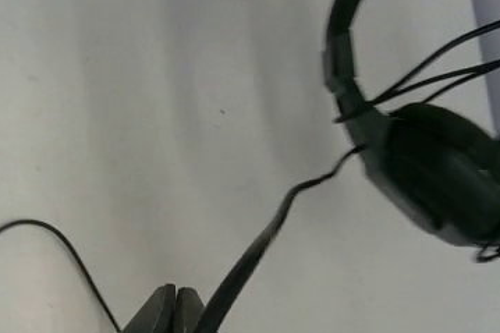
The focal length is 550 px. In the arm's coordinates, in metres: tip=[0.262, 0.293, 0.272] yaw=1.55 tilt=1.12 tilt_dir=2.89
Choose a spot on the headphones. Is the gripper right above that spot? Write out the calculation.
Headphones: at (449, 167)
Going straight down, the gripper lands at: (31, 321)
Gap right in the image ~ 0.170 m
Gap up in the image ~ 0.076 m
Image right, in the arm's axes = (cos(yaw), sin(yaw)) = (cos(1.55), sin(1.55)) = (0.021, 1.000)
Image up, in the arm's axes = (-sin(yaw), cos(yaw)) = (-1.000, 0.021)
Move = gap right * image right + gap up * image up = 0.170 * (0.021, 1.000) + 0.076 * (-1.000, 0.021) = (-0.072, 0.172) m
Goal = tip + move = (0.262, 0.293) + (-0.072, 0.172) = (0.190, 0.465) m
Length of the move = sqrt((-0.072)**2 + 0.172**2) = 0.186 m
Lined up (within 0.02 m)? 0.186 >= 0.02, so no
